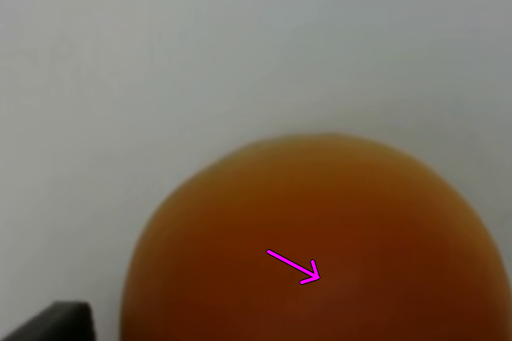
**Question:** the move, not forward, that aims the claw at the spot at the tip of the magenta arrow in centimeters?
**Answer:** Left 0.7 centimetres and up 1.5 centimetres

